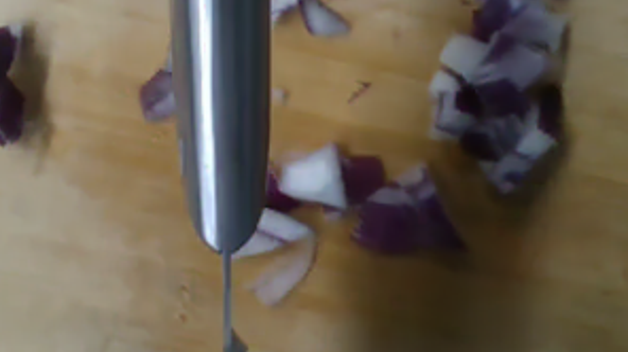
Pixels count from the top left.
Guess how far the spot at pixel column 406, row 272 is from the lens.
328 mm
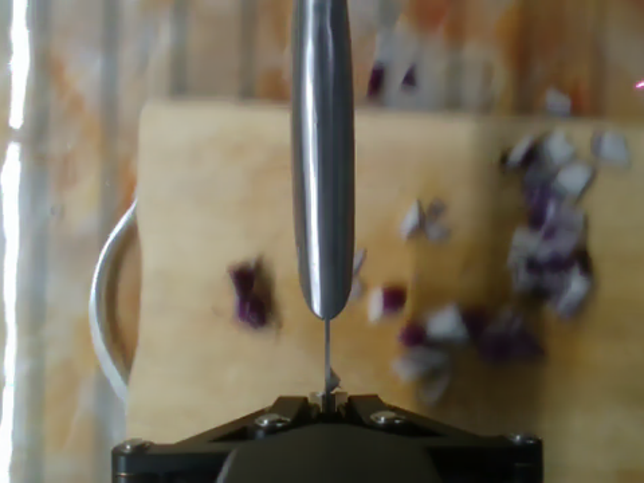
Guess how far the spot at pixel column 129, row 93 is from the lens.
353 mm
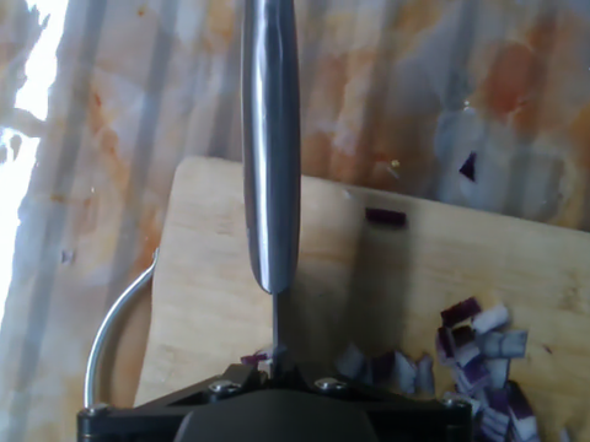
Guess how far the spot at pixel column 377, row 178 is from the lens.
295 mm
